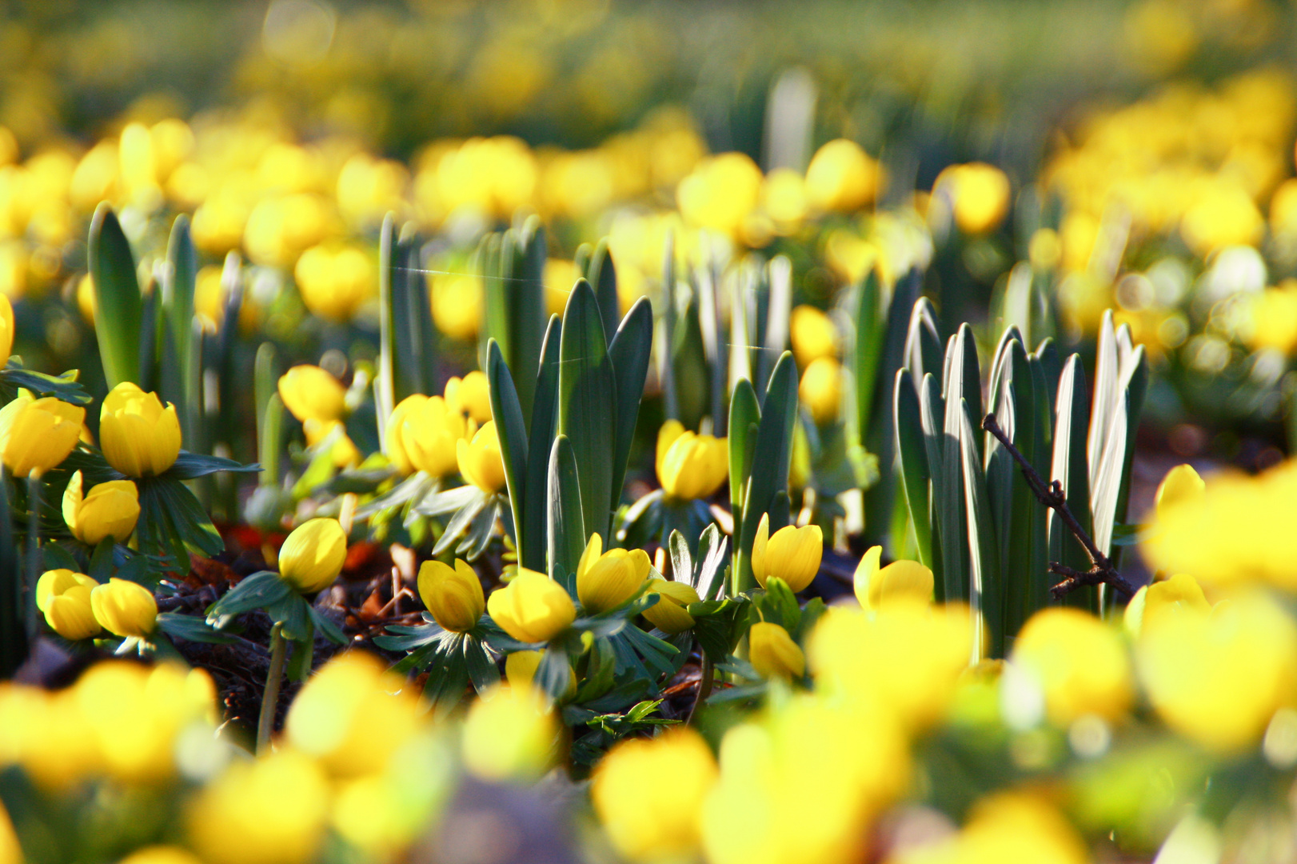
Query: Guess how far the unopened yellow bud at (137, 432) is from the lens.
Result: Looks like 400 millimetres.
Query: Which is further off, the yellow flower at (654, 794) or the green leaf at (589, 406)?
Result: The green leaf is the farther one.
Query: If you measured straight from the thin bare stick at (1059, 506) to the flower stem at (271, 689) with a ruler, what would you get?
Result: Roughly 239 millimetres.
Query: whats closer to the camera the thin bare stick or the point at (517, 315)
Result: Pretty sure it's the thin bare stick.
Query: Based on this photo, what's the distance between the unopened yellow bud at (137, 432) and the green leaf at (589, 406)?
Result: Approximately 140 millimetres.
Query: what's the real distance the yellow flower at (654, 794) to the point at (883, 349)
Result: It's about 302 millimetres.
